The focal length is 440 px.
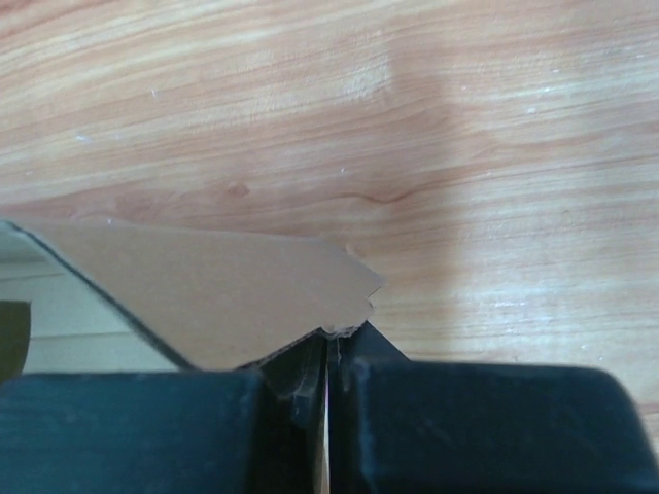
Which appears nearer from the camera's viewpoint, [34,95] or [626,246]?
[626,246]

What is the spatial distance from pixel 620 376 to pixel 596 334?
0.051 feet

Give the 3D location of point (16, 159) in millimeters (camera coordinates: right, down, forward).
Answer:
(-148, -42, 206)

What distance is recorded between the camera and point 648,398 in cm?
14.6

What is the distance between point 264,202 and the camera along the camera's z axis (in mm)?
177

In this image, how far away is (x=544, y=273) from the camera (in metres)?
0.153

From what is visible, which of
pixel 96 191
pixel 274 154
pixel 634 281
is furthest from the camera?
pixel 96 191

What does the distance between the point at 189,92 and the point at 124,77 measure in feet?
0.110

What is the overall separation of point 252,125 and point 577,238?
5.00 inches

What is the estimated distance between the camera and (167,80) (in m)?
0.186

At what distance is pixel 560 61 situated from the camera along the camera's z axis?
0.491 ft

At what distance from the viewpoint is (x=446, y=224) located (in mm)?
160

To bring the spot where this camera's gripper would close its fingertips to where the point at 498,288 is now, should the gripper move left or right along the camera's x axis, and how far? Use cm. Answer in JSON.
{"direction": "right", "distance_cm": 6.7}

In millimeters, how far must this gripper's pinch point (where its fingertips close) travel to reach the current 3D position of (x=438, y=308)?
48

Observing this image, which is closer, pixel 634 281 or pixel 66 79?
pixel 634 281

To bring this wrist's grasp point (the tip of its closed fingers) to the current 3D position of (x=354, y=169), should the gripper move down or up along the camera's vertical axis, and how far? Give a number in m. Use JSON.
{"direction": "up", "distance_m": 0.047}

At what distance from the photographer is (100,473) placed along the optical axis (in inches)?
1.17

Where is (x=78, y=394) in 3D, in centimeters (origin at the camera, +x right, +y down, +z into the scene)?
(-1.9, 1.1, 3.3)

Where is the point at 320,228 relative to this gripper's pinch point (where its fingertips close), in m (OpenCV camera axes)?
(0.003, -0.024, 0.022)

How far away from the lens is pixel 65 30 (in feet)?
0.648

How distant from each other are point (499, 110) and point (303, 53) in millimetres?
77

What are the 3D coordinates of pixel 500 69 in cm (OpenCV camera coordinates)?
(6.0, -6.2, 15.4)

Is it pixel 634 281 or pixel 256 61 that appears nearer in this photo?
pixel 634 281

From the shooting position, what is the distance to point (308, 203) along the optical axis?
17.2cm

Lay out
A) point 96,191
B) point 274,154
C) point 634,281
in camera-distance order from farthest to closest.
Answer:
point 96,191 > point 274,154 > point 634,281

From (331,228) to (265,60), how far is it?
0.238 feet

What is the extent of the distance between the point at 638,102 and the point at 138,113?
19.0 cm
